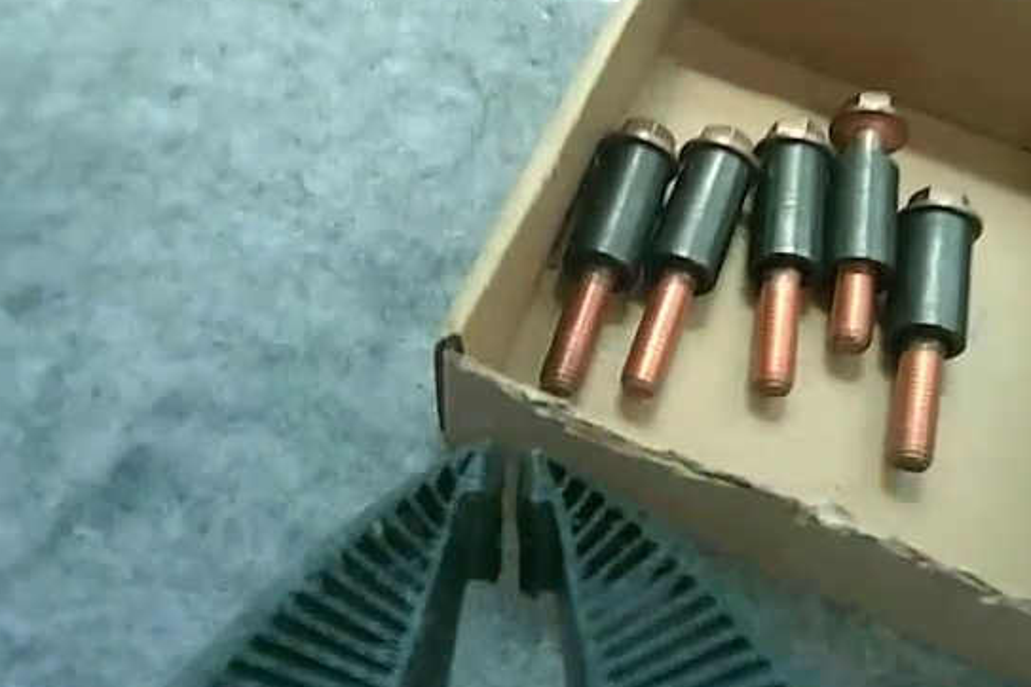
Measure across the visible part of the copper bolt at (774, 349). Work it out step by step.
True size ~ 3.1 cm
Opposite edges: (771, 396), (782, 267)
Size in pixels = sqrt((782 - 771)**2 + (396 - 267)**2) = 129 px
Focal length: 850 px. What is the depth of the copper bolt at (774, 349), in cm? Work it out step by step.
Distance from the camera = focal length * true size / size in pixels = 850 * 3.1 / 129 = 20.4 cm
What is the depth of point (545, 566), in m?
0.113
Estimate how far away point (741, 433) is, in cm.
19.5
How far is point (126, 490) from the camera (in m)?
0.171
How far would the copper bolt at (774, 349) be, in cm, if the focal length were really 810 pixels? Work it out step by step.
Distance from the camera = focal length * true size / size in pixels = 810 * 3.1 / 129 = 19.5 cm
